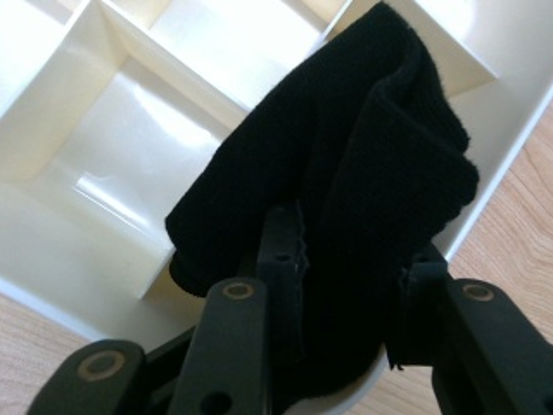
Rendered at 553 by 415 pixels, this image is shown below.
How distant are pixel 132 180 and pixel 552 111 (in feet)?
0.685

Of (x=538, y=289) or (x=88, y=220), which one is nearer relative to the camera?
(x=88, y=220)

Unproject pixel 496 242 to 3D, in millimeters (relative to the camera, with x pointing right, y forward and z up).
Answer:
(114, 186, -18)

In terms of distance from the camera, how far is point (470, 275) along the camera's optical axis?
184 mm

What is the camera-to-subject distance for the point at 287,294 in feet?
0.245

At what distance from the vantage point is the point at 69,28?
10.5 centimetres

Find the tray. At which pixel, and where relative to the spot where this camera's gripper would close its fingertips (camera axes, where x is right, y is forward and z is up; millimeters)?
(66, 163), offset (-96, 37, 23)

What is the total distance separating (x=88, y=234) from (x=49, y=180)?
29 millimetres

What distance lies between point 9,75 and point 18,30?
0.017 metres

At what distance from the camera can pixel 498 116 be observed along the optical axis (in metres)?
0.112

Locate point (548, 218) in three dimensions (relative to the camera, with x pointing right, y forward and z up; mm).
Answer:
(146, 191, -6)

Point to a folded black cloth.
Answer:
(343, 156)

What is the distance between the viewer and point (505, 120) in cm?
10.8

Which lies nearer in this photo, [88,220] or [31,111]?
[31,111]

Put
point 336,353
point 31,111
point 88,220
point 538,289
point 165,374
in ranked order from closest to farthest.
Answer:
point 165,374 → point 336,353 → point 31,111 → point 88,220 → point 538,289

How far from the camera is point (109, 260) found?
120 millimetres

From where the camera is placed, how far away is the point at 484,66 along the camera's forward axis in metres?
0.124

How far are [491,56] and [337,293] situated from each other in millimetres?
122

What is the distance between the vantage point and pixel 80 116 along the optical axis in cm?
14.6
